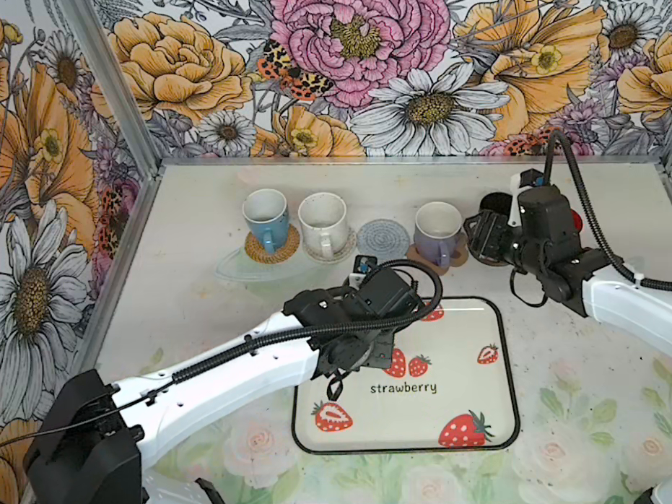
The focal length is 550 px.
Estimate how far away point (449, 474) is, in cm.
81.6
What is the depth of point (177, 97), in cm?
116.1
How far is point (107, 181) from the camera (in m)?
1.11
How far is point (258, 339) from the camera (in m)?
0.51
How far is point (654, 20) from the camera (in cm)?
103.2
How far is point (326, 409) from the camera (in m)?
0.88
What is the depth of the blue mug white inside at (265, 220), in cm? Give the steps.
Edge pixels: (265, 188), (265, 252)
Physical size ≈ 12.5 cm
Size in pixels = 252 - 188 = 64 px
Distance from the camera = focal length × physical size / size in pixels = 550 × 12.5 / 64 = 107.4 cm
